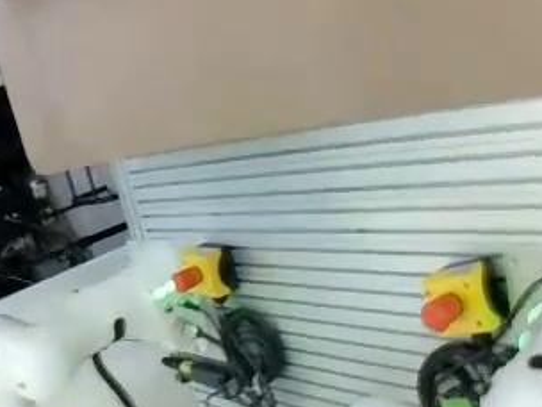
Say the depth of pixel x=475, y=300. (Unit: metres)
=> About 0.716 m.
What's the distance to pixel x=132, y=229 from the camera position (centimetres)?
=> It's roughly 130.7 cm from the lens.
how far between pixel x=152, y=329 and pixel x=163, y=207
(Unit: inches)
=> About 9.0 in apart.
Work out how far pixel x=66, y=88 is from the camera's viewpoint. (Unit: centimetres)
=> Roughly 103.8 cm.
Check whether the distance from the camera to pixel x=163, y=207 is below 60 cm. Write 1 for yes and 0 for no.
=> 0
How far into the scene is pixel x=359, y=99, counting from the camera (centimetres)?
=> Roughly 64.5 cm from the viewpoint.
